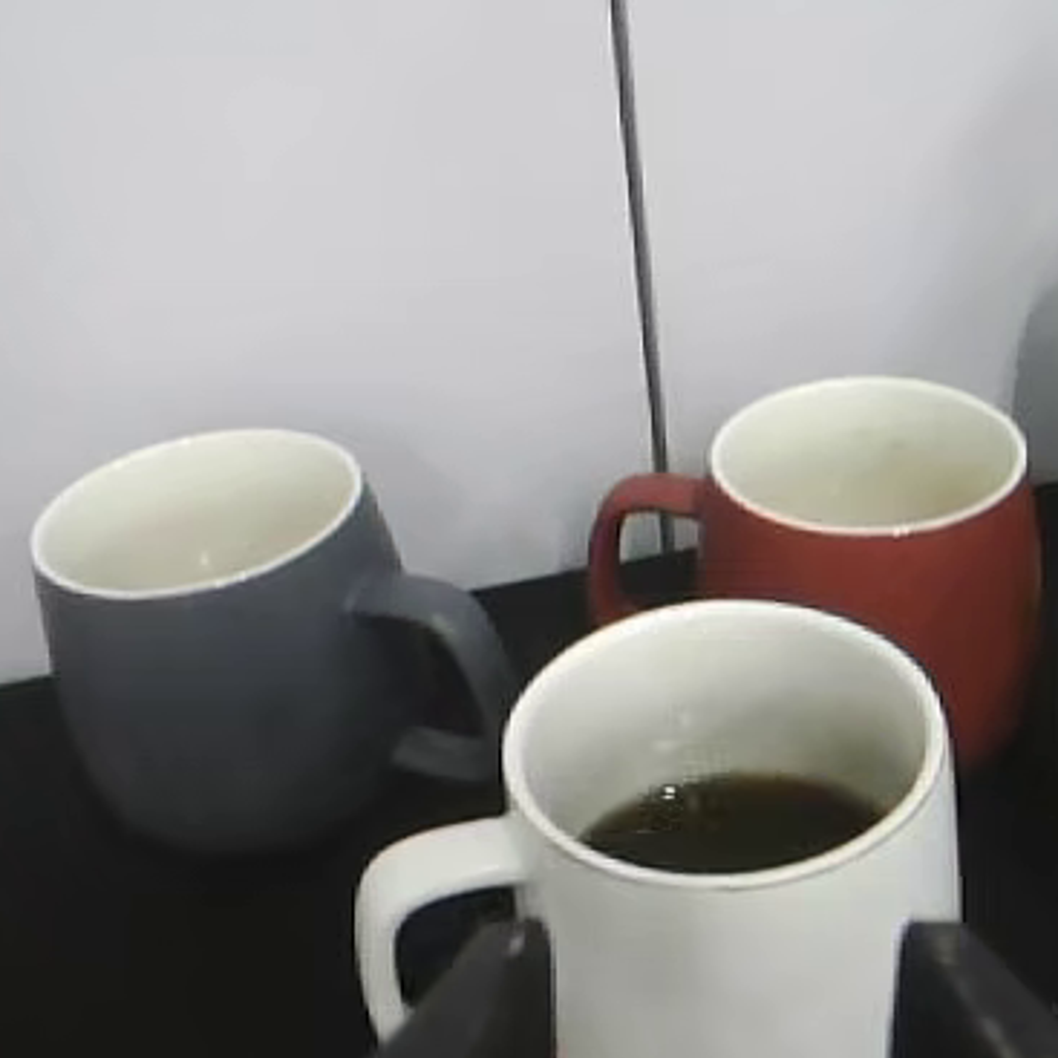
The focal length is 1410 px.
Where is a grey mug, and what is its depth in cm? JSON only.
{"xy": [237, 627], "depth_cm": 32.0}
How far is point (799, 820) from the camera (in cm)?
29.4
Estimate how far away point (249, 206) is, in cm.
37.2
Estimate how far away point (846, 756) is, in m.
0.286
